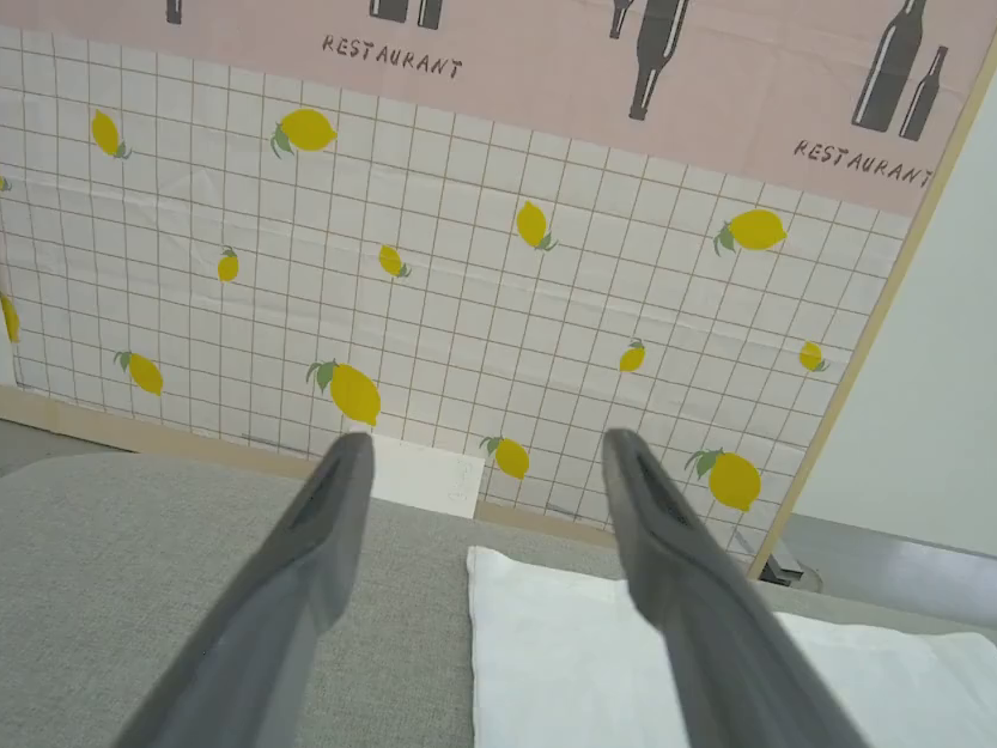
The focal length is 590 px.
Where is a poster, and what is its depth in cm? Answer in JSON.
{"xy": [491, 227], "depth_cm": 80.2}
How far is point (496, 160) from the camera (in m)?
0.769
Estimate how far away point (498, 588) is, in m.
0.340
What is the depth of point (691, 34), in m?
0.688
